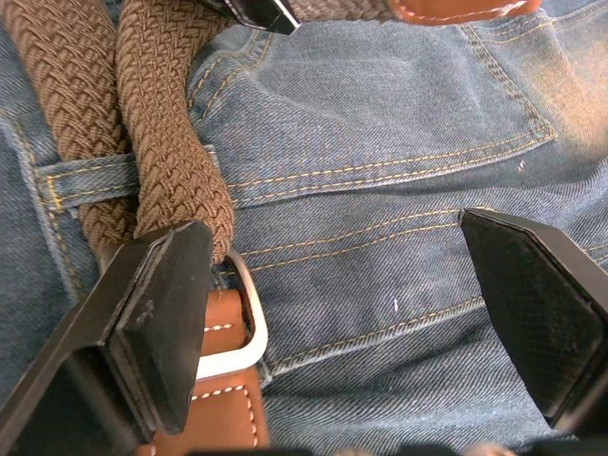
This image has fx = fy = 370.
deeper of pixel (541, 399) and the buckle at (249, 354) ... buckle at (249, 354)
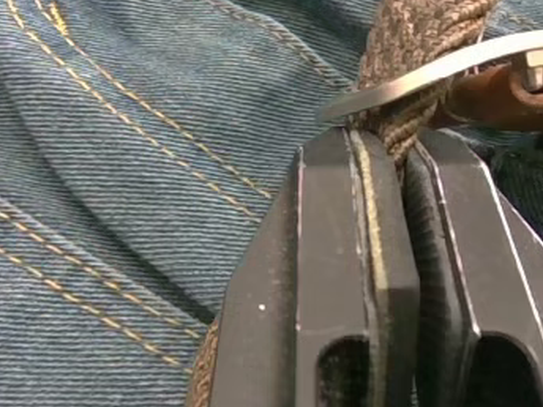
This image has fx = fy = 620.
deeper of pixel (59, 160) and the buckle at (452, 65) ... pixel (59, 160)
